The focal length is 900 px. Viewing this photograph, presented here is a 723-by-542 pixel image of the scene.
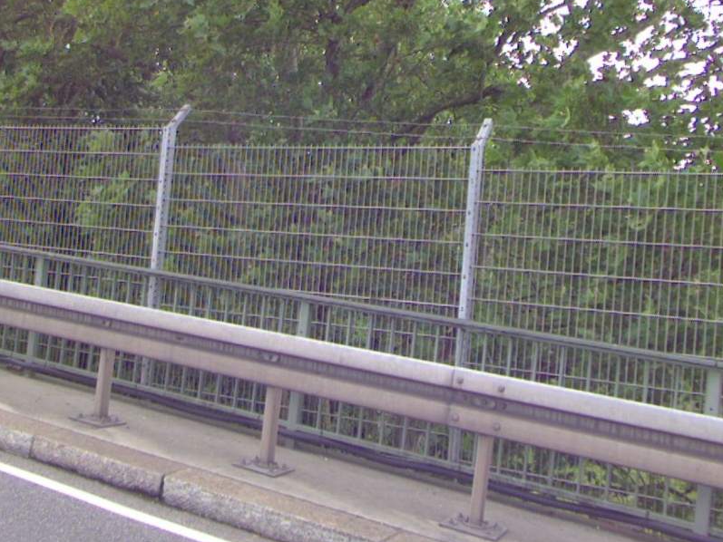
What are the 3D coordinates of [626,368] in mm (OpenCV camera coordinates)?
(1666, 592, 5959)

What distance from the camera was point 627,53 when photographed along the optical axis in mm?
6798

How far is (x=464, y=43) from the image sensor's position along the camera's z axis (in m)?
7.04

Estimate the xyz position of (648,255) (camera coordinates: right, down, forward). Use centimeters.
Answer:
(183, -11, 603)

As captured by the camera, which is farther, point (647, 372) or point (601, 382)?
point (601, 382)

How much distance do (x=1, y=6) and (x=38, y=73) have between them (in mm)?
1532

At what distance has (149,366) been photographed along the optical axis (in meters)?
6.87

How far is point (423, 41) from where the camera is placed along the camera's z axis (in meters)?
7.00

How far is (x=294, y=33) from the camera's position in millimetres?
7573

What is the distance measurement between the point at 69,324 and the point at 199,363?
1131mm

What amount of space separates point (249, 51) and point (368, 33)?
1276mm

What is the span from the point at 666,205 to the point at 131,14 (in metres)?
5.62

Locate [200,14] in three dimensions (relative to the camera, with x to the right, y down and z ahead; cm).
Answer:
(-133, -203, 717)

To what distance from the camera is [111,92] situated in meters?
18.1

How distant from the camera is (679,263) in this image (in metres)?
6.64

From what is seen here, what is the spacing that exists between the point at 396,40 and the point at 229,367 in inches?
124

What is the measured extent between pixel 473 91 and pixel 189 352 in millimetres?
4545

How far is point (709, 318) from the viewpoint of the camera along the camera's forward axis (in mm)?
5952

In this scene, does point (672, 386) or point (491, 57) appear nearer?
point (672, 386)

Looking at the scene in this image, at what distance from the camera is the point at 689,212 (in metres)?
6.12

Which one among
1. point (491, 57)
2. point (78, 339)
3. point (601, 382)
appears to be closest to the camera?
point (78, 339)

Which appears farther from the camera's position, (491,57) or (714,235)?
(491,57)

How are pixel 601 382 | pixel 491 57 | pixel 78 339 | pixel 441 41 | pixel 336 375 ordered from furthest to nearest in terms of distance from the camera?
1. pixel 491 57
2. pixel 441 41
3. pixel 601 382
4. pixel 78 339
5. pixel 336 375
